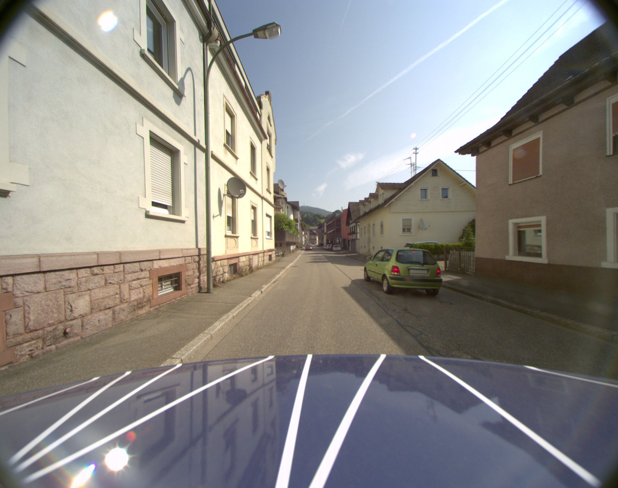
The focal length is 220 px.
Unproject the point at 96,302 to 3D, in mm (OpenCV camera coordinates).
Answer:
(-3415, 893, 3476)

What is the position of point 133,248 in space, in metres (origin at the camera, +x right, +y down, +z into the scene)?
(-3.44, 0.04, 4.22)

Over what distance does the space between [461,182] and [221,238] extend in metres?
21.2

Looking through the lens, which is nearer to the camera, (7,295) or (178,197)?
(7,295)

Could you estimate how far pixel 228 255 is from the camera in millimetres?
8768

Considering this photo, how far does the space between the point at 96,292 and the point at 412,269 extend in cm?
662

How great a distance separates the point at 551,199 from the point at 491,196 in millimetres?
2180

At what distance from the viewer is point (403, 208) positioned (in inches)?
776

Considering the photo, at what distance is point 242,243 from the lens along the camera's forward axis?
412 inches

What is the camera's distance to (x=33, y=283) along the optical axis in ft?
8.81

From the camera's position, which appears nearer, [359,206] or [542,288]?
[542,288]

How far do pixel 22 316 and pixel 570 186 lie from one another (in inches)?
450

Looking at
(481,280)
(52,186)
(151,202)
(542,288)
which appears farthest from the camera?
(481,280)

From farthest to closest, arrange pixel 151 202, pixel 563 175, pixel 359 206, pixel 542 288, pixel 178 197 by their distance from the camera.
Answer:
pixel 359 206, pixel 542 288, pixel 563 175, pixel 178 197, pixel 151 202

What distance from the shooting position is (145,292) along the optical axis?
14.6ft

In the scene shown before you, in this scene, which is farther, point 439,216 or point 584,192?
point 439,216

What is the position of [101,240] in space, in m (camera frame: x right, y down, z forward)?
(-3.47, -0.10, 3.62)

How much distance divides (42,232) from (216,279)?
4.79 metres

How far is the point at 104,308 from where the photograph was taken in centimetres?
361

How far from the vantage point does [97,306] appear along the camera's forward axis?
3.49 metres

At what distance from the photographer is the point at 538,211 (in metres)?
6.84

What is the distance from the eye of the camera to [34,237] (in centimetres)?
276

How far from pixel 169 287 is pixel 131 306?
1389 millimetres
